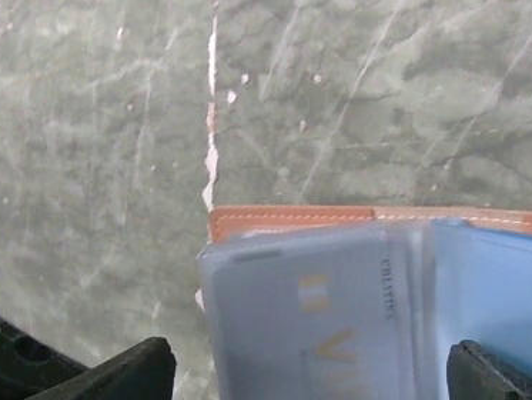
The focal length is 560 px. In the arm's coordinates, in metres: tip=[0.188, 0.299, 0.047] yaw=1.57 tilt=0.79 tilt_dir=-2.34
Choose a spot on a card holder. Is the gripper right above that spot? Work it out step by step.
Card holder: at (338, 322)
Spot straight below the gripper: (331, 337)
Error right in the picture ≈ 0.000 m
Error up in the picture ≈ 0.004 m
Picture right, in the arm's axes = (cos(yaw), sin(yaw)) = (cos(1.57), sin(1.57)) = (0.001, 1.000)
Picture up, in the arm's axes = (-sin(yaw), cos(yaw)) = (-1.000, 0.001)
Move = error right * picture right + error up * picture up = 0.000 * (0.001, 1.000) + 0.004 * (-1.000, 0.001) = (-0.004, 0.000) m
Target = tip + move = (0.188, 0.299) + (-0.004, 0.000) = (0.184, 0.299) m
Distance to move = sqrt((-0.004)^2 + 0.000^2) = 0.004 m
Lined up (within 0.02 m)? 0.004 < 0.02, so yes
